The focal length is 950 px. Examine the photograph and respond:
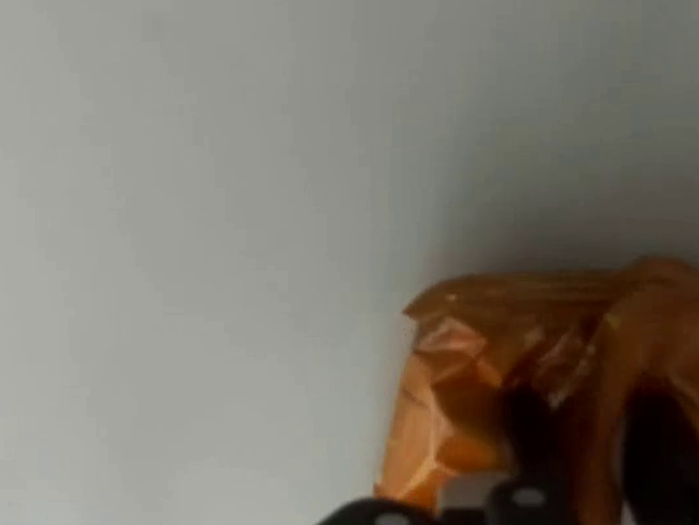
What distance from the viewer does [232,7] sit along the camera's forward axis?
16.7 cm

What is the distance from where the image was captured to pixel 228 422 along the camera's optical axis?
0.622 ft

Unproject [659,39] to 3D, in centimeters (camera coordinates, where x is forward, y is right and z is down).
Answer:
(17.2, 5.6, -4.0)

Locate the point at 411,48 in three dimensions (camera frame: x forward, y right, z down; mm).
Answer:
(170, 11, -37)

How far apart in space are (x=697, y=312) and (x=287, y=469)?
0.286ft

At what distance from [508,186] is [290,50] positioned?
0.05 meters

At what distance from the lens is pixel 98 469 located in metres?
0.19

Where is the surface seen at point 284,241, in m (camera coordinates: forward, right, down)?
(0.179, -0.012, -0.004)

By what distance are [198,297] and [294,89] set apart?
0.04 meters

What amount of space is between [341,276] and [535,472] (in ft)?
0.21

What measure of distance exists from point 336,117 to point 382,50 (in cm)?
1.4

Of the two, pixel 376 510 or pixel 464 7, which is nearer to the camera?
pixel 376 510

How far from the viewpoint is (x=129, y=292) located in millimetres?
181

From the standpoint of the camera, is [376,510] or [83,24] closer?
[376,510]

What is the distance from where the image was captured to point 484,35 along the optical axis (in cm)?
17.0

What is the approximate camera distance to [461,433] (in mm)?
155

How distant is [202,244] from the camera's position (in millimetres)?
178

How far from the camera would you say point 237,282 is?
181 mm

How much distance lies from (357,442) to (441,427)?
0.130 ft

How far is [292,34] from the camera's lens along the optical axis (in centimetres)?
16.8
